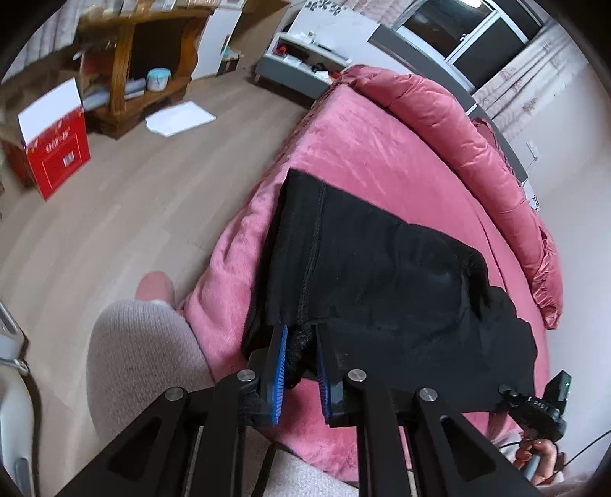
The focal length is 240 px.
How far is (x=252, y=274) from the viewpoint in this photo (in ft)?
0.582

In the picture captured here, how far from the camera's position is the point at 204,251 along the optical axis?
25.97 inches

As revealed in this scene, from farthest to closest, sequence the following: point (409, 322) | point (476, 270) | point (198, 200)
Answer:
point (198, 200)
point (476, 270)
point (409, 322)

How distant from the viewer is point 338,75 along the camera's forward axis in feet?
3.972

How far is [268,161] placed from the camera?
95.8 cm

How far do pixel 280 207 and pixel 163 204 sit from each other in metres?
0.636

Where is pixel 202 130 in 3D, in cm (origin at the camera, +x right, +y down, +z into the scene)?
(-44.5, -62.4, 87.8)

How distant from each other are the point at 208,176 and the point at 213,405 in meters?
0.876

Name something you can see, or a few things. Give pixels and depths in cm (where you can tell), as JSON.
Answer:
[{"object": "pink bed", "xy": [374, 153], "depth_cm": 37.9}, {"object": "rolled pink quilt", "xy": [458, 126], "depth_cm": 52.7}, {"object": "red box", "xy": [57, 153]}, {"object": "wooden shelf", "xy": [141, 65]}, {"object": "wood floor", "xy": [134, 214], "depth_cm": 59.6}]

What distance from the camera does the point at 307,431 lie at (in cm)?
12.7

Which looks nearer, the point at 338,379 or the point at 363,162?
the point at 338,379

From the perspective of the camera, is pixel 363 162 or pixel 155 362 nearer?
pixel 155 362

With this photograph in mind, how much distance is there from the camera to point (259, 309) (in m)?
0.153

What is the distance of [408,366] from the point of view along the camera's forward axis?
184 mm

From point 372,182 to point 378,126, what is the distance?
0.904 ft

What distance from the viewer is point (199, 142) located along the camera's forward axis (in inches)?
32.96

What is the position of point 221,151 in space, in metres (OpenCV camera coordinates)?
(-0.331, -0.485, 0.868)

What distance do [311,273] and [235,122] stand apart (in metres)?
1.151
